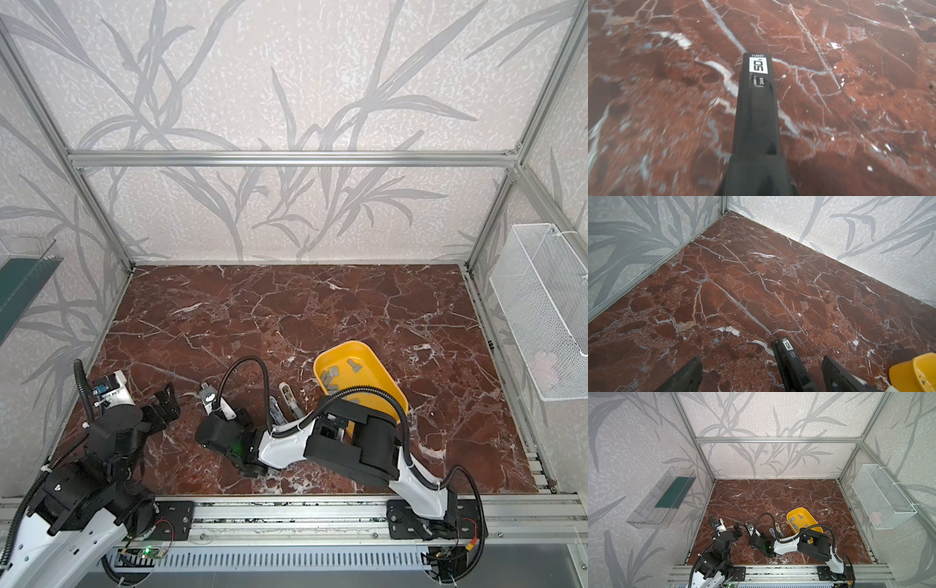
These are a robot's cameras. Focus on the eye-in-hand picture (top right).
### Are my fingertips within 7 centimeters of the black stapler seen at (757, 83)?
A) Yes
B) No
A

